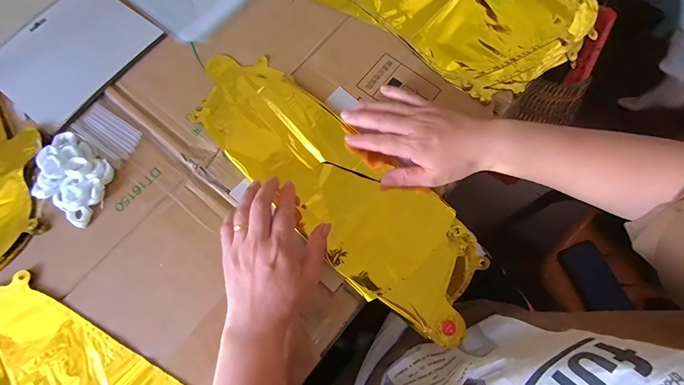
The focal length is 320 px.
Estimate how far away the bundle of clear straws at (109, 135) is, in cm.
39.6
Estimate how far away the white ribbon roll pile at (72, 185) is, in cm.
37.0
